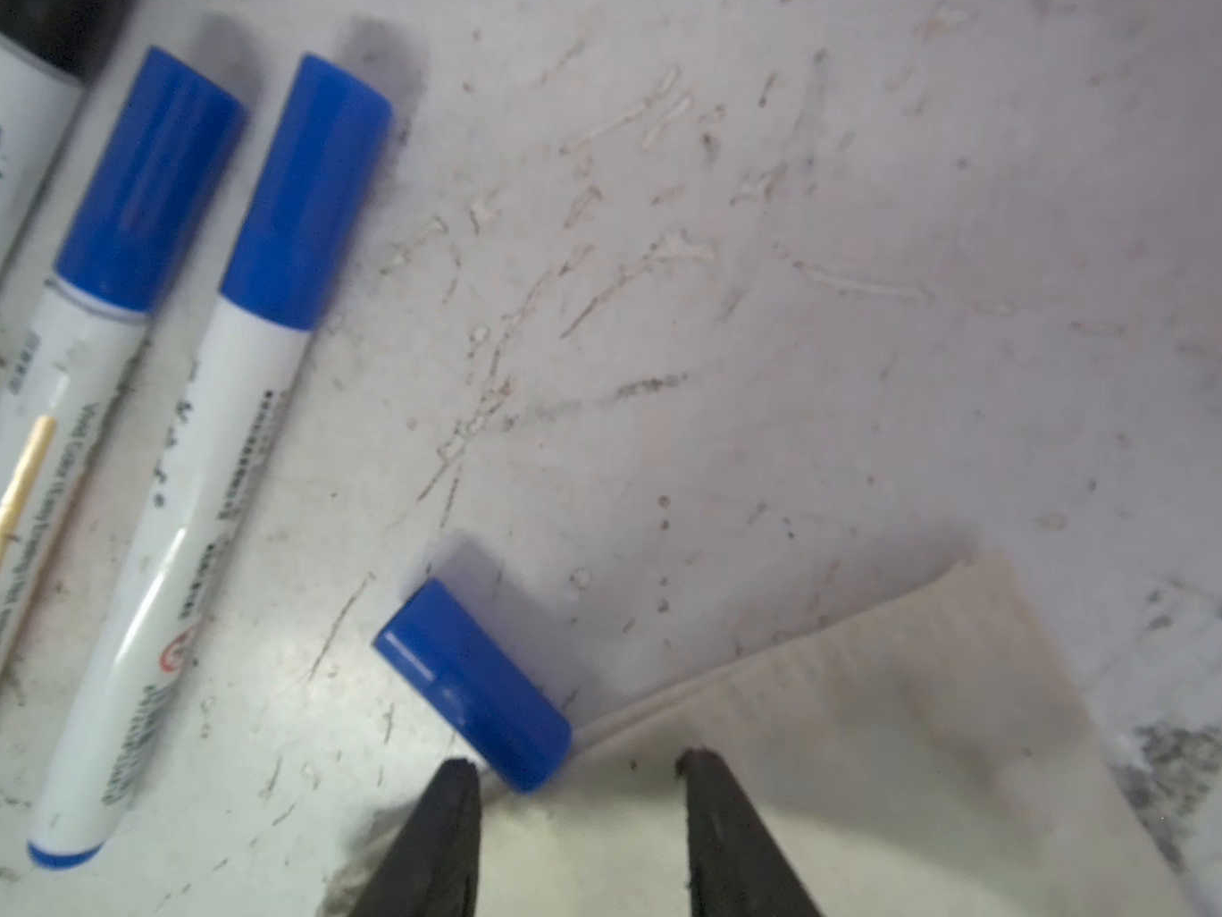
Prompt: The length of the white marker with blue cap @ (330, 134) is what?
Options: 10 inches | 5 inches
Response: 5 inches

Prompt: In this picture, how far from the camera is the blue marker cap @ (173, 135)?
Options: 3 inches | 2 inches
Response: 3 inches

